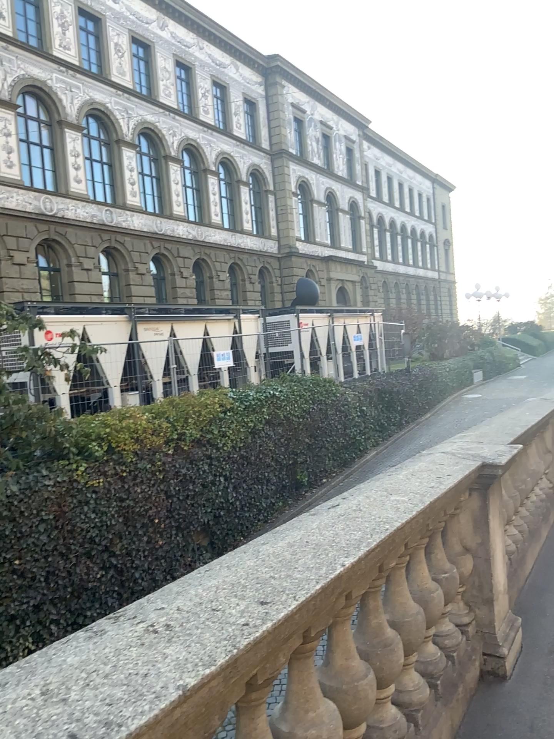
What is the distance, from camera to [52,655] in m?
1.02

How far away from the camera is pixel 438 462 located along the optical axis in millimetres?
2709

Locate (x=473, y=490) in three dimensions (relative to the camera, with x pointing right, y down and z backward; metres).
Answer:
(0.93, 0.61, -2.91)

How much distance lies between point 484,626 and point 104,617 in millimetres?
2392

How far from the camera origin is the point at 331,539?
165cm

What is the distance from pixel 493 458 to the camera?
2898mm

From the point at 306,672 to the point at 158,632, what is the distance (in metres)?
0.67

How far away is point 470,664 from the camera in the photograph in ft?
8.71

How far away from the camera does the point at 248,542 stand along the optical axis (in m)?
1.62

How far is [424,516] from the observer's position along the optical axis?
8.16 ft

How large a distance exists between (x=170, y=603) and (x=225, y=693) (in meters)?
0.20

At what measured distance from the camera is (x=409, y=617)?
226 cm

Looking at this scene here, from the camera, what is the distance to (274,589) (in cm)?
134

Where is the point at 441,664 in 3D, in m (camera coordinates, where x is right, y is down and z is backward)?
(0.67, 1.22, -2.48)

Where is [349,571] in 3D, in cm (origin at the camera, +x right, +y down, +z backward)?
(18, 53, -154)
